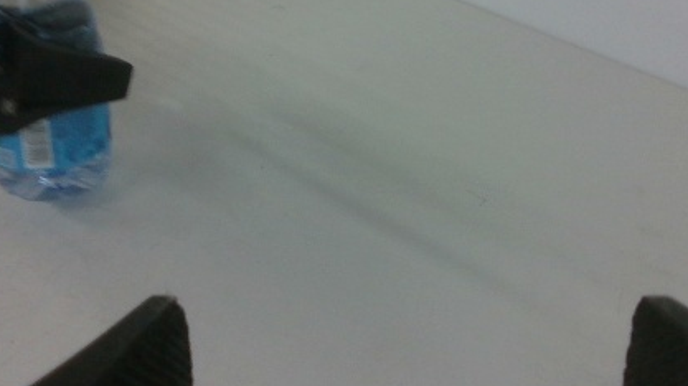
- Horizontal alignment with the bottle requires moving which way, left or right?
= left
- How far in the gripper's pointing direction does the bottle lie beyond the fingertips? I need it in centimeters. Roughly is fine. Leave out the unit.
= 28
